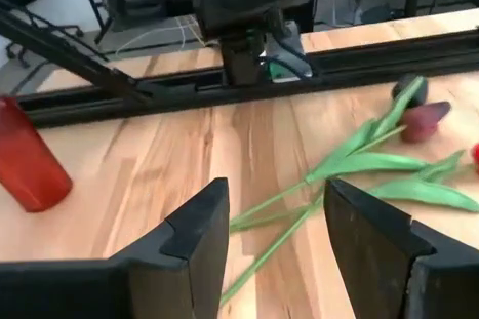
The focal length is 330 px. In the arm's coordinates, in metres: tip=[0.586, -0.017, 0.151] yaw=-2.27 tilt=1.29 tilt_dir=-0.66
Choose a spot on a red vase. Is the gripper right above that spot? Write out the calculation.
Red vase: pixel (6, 145)
Going straight down, the gripper lands: below the image
Error right in the image ≈ -0.241 m
Error up in the image ≈ 0.151 m
Image right, in the arm's axes = (cos(yaw), sin(yaw)) = (cos(-2.27), sin(-2.27)) = (-0.644, -0.765)
Image up, in the arm's axes = (-sin(yaw), cos(yaw)) = (0.765, -0.644)
Move = error right · image right + error up · image up = -0.241 · (-0.644, -0.765) + 0.151 · (0.765, -0.644) = (0.271, 0.087) m
New position = tip + move = (0.586, -0.017) + (0.271, 0.087) = (0.857, 0.070) m
Distance to move = √(0.271² + 0.087²) = 0.285 m
Lined up (within 0.02 m)? 0.285 ≥ 0.02, so no
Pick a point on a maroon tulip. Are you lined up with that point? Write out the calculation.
Maroon tulip: pixel (427, 118)
Going straight down, the gripper lands: below the image
Error right in the image ≈ 0.141 m
Error up in the image ≈ 0.189 m
Image right, in the arm's axes = (cos(yaw), sin(yaw)) = (cos(-2.27), sin(-2.27)) = (-0.644, -0.765)
Image up, in the arm's axes = (-sin(yaw), cos(yaw)) = (0.765, -0.644)
Move = error right · image right + error up · image up = 0.141 · (-0.644, -0.765) + 0.189 · (0.765, -0.644) = (0.054, -0.230) m
New position = tip + move = (0.586, -0.017) + (0.054, -0.230) = (0.640, -0.247) m
Distance to move = √(0.054² + (-0.230)²) = 0.236 m
Lined up (within 0.02 m)? 0.236 ≥ 0.02, so no
